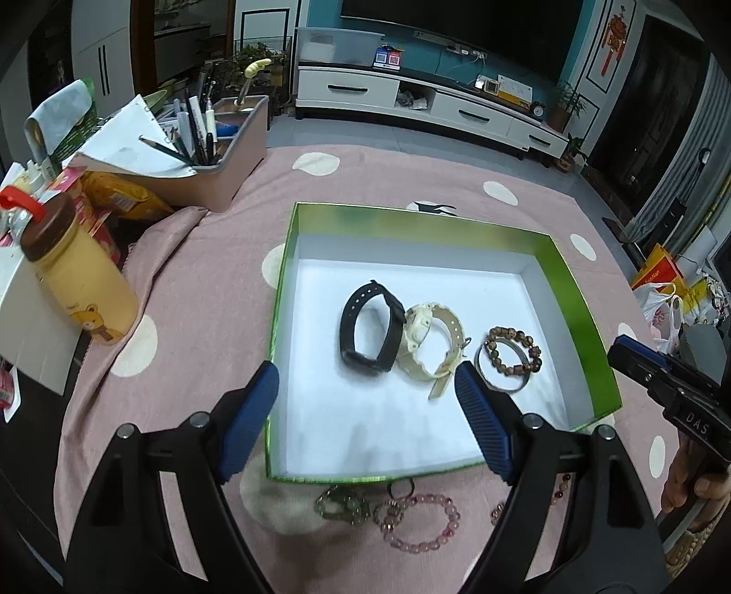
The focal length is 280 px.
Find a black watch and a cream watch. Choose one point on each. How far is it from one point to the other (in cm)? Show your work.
Black watch: pixel (384, 362), depth ≈ 20.1 cm
Cream watch: pixel (420, 316), depth ≈ 21.4 cm
Offset in the image plane ≈ 4.3 cm
Depth offset = 21.4 − 20.1 = 1.3 cm
Distance = √(offset in the image plane² + depth offset²) = √(4.3² + 1.3²) = 4.5 cm
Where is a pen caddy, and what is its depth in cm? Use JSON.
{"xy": [214, 186], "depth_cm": 27.8}
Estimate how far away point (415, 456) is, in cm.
18.8
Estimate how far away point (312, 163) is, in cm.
39.7
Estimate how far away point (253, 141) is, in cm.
33.8
